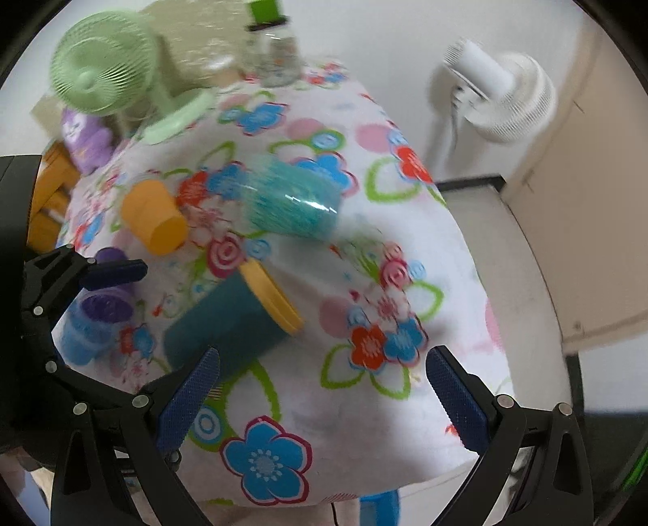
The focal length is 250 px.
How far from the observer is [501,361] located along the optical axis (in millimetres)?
179

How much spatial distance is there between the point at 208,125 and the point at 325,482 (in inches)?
20.06

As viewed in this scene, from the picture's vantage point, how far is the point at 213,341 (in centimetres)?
16.3

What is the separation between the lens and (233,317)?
16.3cm

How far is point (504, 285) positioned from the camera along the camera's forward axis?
2.975ft

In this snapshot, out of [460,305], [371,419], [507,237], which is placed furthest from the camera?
[507,237]

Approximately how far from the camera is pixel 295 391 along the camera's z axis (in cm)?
19.3

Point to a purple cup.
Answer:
(101, 308)

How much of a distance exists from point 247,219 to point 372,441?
0.707 feet

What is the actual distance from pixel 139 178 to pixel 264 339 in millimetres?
376

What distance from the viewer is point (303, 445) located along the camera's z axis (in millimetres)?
175

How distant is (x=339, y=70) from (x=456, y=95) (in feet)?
0.934

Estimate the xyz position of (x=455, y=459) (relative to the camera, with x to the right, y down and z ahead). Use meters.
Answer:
(0.119, 0.163, 0.154)

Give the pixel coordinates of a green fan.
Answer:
(101,61)

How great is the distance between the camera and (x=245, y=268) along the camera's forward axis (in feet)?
0.570

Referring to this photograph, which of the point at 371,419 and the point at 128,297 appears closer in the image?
the point at 371,419

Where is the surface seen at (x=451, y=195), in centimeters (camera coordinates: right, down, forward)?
(64.8, -40.6, 108.0)

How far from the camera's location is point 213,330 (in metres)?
0.163

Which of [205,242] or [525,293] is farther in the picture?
[525,293]
